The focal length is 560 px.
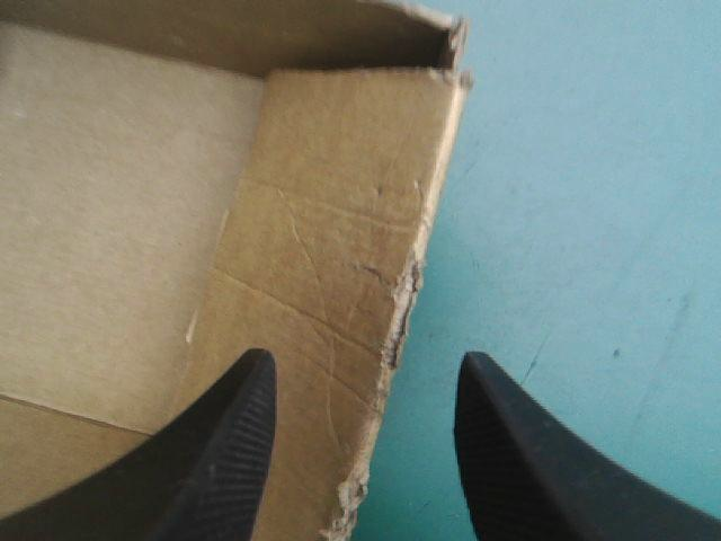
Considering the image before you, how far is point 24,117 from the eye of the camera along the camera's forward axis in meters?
0.249

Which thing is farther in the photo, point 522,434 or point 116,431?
point 116,431

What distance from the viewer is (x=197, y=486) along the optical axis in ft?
0.231

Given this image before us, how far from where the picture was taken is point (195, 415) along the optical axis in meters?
0.089

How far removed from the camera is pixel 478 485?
4.04 inches

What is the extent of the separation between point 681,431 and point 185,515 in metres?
0.256

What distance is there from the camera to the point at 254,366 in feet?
0.351

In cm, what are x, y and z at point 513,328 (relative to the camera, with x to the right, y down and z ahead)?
(7.0, 3.8, 25.4)

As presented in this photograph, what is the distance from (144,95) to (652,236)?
0.763 feet

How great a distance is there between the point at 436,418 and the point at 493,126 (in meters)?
0.135

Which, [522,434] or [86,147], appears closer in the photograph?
[522,434]

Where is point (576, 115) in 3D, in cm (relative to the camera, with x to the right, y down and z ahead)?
(9.6, -5.7, 24.7)

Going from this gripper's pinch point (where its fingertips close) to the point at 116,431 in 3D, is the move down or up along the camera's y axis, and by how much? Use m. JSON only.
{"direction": "down", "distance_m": 0.053}

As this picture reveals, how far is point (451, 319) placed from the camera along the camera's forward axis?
10.04 inches

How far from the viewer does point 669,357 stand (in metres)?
0.251

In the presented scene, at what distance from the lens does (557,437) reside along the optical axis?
0.280ft

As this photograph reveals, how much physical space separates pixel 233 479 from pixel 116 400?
194 mm

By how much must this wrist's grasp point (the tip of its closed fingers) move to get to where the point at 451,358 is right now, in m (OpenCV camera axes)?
(0.041, 0.020, 0.134)

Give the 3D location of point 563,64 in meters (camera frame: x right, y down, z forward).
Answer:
(0.090, -0.079, 0.246)

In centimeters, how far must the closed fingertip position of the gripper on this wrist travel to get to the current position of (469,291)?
14.1

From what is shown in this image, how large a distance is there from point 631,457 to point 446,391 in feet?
0.289

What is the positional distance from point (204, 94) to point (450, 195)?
11.8 centimetres

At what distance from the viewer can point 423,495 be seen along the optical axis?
10.25 inches

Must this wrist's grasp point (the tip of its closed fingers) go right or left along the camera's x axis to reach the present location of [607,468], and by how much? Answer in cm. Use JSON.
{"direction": "right", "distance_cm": 3.3}
